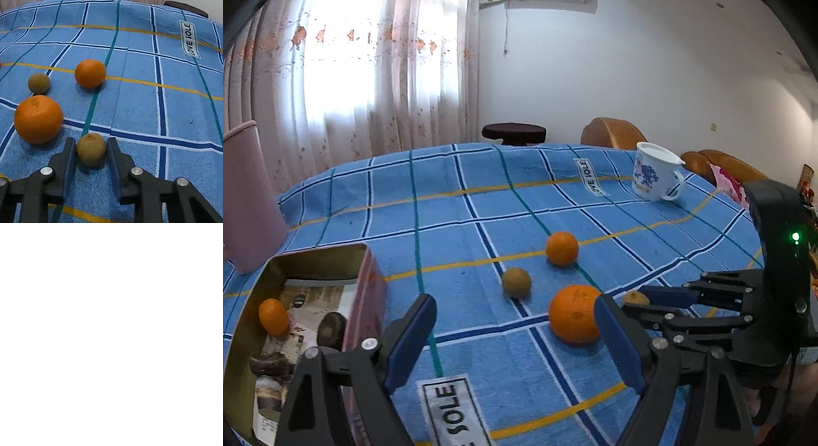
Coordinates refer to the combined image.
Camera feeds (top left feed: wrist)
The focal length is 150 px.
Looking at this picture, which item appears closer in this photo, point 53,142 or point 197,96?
point 53,142

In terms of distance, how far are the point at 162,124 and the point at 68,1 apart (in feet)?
1.231

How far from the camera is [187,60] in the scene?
9.23 inches

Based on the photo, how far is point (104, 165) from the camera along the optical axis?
12.4 cm

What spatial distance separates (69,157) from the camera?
9.3 centimetres

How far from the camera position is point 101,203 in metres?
0.102

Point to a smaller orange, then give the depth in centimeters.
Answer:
[90, 73], 16.5 centimeters

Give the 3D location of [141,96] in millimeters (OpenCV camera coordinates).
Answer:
(35, -17, 174)

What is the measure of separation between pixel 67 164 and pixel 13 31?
428 millimetres

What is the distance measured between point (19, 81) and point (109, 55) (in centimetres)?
14.2

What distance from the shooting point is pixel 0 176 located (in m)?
0.105

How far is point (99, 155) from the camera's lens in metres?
0.112

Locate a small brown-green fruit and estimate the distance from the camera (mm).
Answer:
[91, 149], 111 mm

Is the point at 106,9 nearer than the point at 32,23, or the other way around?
the point at 106,9

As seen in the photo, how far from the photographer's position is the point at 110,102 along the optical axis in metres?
0.168

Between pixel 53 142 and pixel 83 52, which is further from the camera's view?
pixel 83 52

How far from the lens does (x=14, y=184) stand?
0.064m

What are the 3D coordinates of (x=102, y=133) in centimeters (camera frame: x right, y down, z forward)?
(-0.8, 2.1, 14.3)

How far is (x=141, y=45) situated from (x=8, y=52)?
26.7cm

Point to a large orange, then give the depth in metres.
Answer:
[38, 119], 0.115 metres
